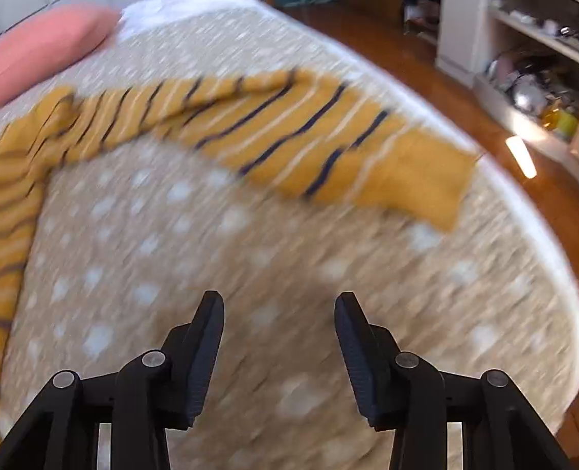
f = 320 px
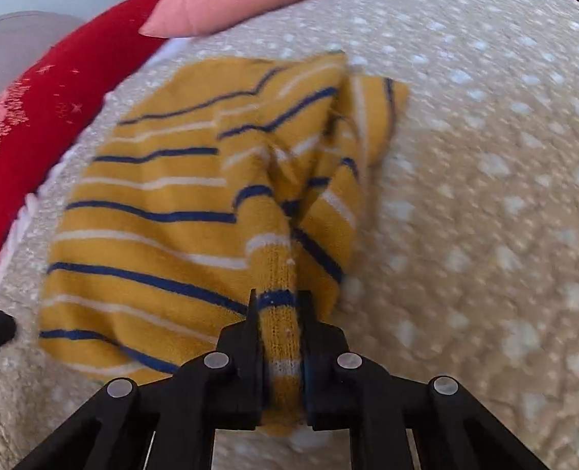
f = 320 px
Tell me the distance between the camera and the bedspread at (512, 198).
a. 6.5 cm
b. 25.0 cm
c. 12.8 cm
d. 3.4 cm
c
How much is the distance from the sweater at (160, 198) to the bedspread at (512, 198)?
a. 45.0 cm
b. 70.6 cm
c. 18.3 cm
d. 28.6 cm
c
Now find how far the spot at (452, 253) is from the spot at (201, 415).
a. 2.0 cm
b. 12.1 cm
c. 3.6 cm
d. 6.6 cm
b
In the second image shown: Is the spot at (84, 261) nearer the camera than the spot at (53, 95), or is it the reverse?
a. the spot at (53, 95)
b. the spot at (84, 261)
b
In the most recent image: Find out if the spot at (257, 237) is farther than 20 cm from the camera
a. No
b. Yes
a
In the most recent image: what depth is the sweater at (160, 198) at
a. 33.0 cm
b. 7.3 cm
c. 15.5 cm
c
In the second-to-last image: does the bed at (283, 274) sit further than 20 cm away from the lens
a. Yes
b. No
b
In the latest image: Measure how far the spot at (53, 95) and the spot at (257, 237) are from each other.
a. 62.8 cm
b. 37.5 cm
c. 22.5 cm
a
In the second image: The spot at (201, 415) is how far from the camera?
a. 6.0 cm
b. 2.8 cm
a
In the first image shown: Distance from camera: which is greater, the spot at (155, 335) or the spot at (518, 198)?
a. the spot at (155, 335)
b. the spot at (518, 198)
b
